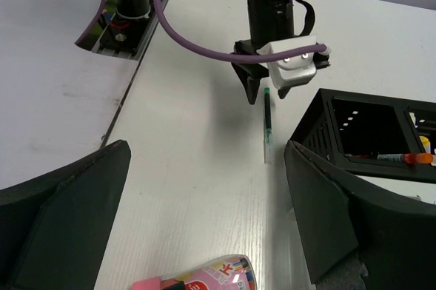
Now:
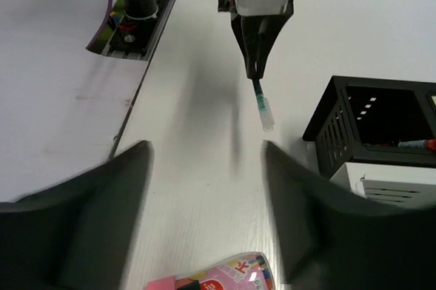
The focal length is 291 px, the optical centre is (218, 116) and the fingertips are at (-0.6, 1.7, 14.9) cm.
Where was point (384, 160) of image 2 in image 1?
[364, 171]
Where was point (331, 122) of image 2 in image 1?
[316, 131]
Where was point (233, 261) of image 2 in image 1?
[218, 263]
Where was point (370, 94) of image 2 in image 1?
[353, 107]
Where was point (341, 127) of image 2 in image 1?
[325, 137]
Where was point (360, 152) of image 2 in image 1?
[342, 162]
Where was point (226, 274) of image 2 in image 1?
[211, 275]
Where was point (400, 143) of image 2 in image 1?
[379, 155]
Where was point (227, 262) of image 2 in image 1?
[212, 264]
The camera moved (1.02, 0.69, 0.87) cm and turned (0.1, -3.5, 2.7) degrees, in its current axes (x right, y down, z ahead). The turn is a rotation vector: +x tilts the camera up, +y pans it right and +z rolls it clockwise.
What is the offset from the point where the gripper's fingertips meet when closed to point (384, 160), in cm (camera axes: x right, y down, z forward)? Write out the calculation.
Same point in image 1: (364, 171)
Lens distortion: small
With the camera's turn undone = (364, 171) rotated by (-0.1, 3.5, -2.7) degrees = (390, 166)
Parallax in x = 390 - 384 = 6 px, too small to triangulate
Depth by eye ≈ 26.3 cm
Right of the camera ≈ 15.2 cm
Down from the camera ≈ 4.0 cm
From the fingertips = (right, down, depth) - fingertips = (15.2, 4.0, 26.3) - (-0.6, 1.7, 14.9) = (15.8, 2.3, 11.4) cm
Between the fingers? no
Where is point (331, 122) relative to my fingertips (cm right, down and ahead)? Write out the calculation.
Same point in image 1: (316, 131)
Lens distortion: small
With the camera's turn undone = (316, 131) rotated by (-0.1, 3.5, -2.7) degrees = (337, 127)
Parallax in x = 337 - 331 = 6 px, too small to triangulate
Depth by eye ≈ 33.9 cm
Right of the camera = (x - centre x) × depth / focal length = (331 - 218) × 33.9 / 291 = 13.2 cm
Down from the camera = (y - centre y) × depth / focal length = (122 - 116) × 33.9 / 291 = 0.7 cm
From the fingertips = (right, down, depth) - fingertips = (13.2, 0.7, 33.9) - (-0.6, 1.7, 14.9) = (13.8, -1.0, 19.0) cm
Between the fingers? no
